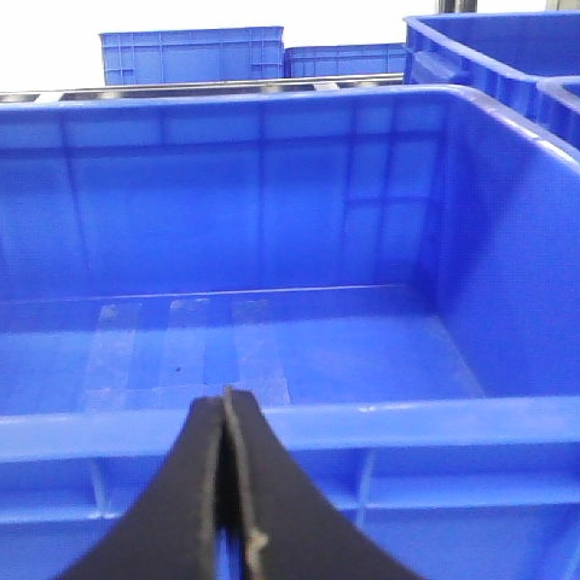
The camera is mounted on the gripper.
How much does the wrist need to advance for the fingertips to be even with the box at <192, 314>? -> About 31.0 cm, forward only.
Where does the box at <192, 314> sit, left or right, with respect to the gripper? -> I'm going with left.
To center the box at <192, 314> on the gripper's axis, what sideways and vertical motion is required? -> Move the gripper 1.7 cm left and 11.2 cm down.
